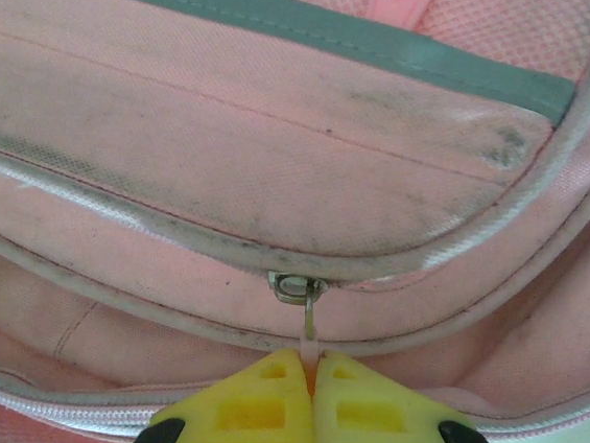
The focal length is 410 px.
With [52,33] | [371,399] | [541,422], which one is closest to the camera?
[371,399]

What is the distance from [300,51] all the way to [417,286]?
0.214ft

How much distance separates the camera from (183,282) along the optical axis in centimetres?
11.7

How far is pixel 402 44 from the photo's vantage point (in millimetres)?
94

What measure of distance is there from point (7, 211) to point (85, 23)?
2.34 inches

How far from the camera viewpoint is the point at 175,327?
11.9 cm

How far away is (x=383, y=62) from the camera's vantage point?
0.311ft

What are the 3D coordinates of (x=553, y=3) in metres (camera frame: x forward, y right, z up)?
(0.088, 0.057, 0.048)

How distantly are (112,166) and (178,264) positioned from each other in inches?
1.24

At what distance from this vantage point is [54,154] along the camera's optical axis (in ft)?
0.356

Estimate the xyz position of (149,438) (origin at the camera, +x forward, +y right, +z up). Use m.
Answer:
(0.059, -0.021, -0.032)

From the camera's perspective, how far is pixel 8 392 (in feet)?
0.366

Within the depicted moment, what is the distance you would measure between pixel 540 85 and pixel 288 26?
59 millimetres

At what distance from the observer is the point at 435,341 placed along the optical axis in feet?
0.362

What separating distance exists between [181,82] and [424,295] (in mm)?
82

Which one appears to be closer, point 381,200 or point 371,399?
point 371,399

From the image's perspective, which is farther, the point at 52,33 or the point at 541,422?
the point at 52,33

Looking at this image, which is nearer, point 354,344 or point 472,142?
point 472,142

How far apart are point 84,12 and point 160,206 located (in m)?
0.057

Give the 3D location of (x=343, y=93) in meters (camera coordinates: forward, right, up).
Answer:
(0.096, 0.011, 0.030)

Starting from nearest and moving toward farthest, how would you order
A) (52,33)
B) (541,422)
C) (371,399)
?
(371,399) → (541,422) → (52,33)

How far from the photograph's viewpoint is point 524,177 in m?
0.089

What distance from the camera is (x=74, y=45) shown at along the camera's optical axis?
112mm
